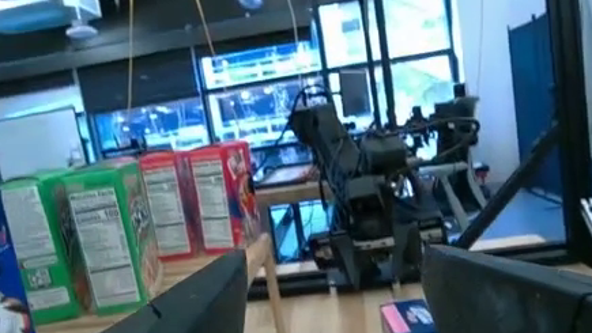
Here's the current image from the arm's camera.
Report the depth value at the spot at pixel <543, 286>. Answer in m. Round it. about 0.07 m
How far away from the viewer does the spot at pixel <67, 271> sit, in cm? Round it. about 37 cm
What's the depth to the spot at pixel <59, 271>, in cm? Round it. about 37 cm
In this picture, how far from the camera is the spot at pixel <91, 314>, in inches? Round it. about 15 in
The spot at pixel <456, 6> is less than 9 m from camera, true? yep
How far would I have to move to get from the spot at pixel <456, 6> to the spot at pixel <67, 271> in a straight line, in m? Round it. about 3.93 m
